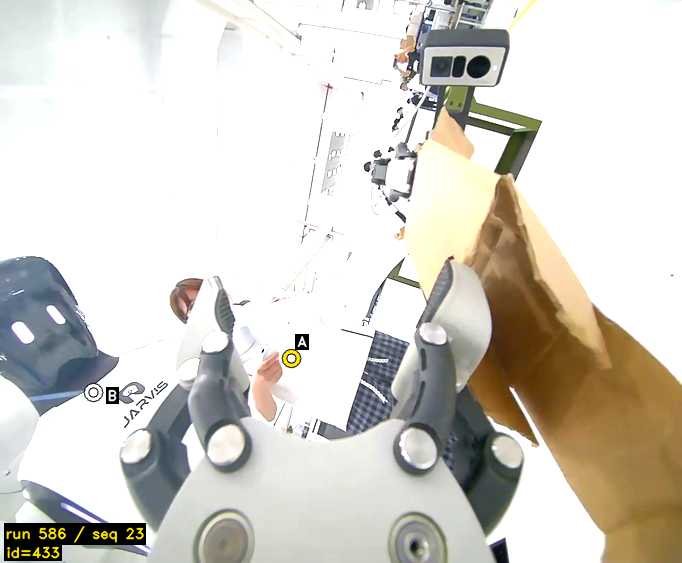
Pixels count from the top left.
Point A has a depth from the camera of 86 cm.
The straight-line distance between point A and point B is 58 cm.
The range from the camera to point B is 33 cm.
